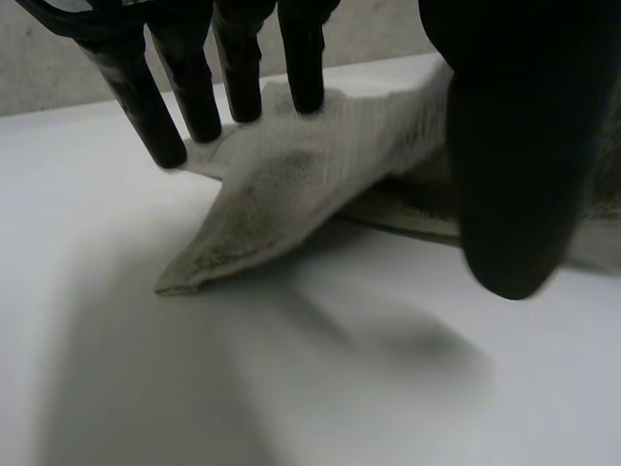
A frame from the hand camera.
Depth comparison between the spot at (70, 50) and the spot at (364, 15): which is farther?

the spot at (364, 15)

does the spot at (35, 37) sit closer to the lens than the spot at (329, 52) does
True or false?

true

Tell me: the spot at (0, 133) or the spot at (349, 49), which is nearer the camera?

the spot at (0, 133)

Calculate the distance from the spot at (70, 50) to the spot at (349, 49).

about 50.9 cm

Please determine how far apart the spot at (0, 133) and the spot at (35, 37) are.

about 15.8 cm

Camera-to-spot at (82, 91) range?

about 58.0 cm

